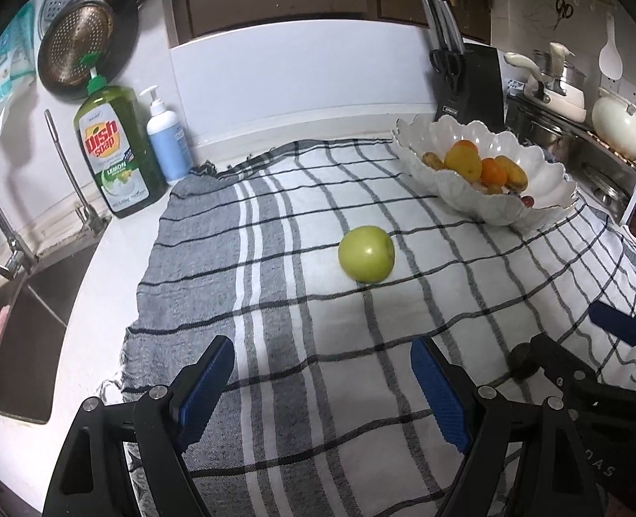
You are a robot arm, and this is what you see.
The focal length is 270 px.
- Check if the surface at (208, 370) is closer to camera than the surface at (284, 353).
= Yes.
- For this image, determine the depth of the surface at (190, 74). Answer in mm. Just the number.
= 342
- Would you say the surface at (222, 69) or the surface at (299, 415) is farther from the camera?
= surface at (222, 69)
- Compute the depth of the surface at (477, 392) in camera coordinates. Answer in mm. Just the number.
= 67
